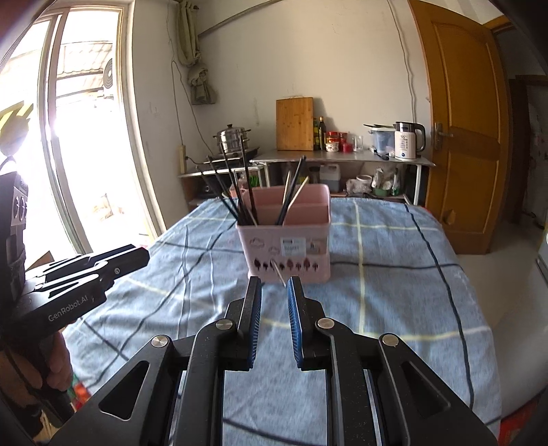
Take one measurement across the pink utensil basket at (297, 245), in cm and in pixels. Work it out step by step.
Real size ~ 13.8 cm
Edges: (238, 233), (328, 233)
Apparent size = 328 - 238 = 90 px
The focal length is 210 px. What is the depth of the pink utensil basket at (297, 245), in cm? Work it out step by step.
Distance = focal length * real size / apparent size = 210 * 13.8 / 90 = 32.2 cm
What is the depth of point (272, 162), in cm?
131.0
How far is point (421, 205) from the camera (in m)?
1.192
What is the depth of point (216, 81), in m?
1.526
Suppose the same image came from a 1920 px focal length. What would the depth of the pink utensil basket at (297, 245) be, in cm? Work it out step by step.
Distance = focal length * real size / apparent size = 1920 * 13.8 / 90 = 294.4 cm
